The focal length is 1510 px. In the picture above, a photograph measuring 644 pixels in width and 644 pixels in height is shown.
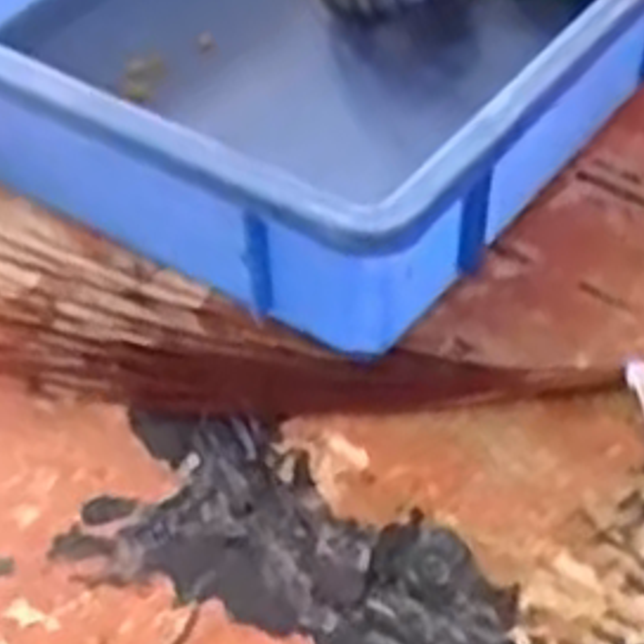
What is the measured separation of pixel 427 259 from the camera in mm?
526

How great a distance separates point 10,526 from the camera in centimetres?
50.4

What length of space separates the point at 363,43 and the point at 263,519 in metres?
0.28

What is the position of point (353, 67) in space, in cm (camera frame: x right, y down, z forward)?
(1.5, -11.9, 71.5)

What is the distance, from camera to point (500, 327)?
564mm

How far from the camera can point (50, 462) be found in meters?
0.52

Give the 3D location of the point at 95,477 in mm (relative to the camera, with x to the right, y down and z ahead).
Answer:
(-76, 52, 515)

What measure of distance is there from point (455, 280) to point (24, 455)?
0.17 meters

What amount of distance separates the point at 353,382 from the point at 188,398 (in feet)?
0.19

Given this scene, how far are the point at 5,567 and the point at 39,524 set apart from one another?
0.02 meters

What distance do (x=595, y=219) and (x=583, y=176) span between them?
0.02m

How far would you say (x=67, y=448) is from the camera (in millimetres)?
527

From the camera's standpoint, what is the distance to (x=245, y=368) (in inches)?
21.38

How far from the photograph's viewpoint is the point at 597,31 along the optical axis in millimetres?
563

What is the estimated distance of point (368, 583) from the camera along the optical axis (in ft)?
1.57

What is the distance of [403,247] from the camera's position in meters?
0.48

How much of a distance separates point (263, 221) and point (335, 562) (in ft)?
0.38

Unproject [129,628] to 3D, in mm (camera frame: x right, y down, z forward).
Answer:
(-60, 95, 473)
